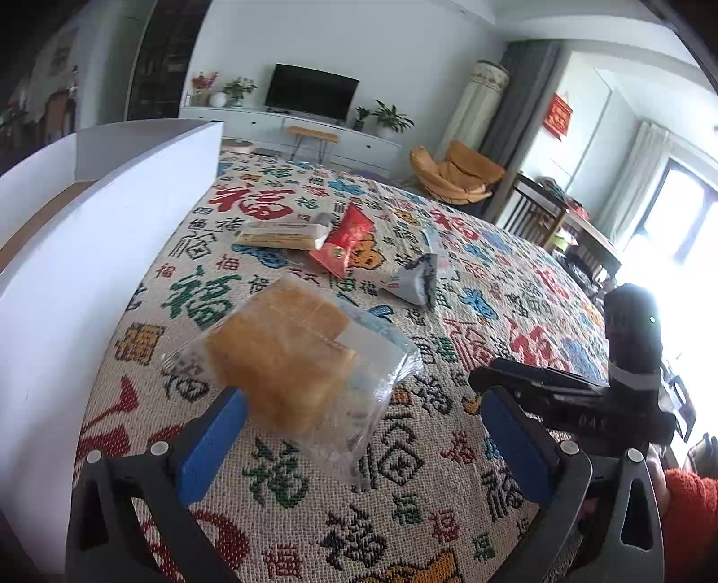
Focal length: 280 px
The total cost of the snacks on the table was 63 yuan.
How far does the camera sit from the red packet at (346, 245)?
0.278 m
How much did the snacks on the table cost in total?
63 yuan
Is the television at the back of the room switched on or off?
It appears to be switched off, as its screen is dark.
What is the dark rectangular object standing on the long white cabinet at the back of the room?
It is a flat-screen television.
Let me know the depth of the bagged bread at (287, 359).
0.125 m
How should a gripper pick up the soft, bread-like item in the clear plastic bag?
Grip it gently and avoid squeezing hard, so the soft contents aren't crushed.
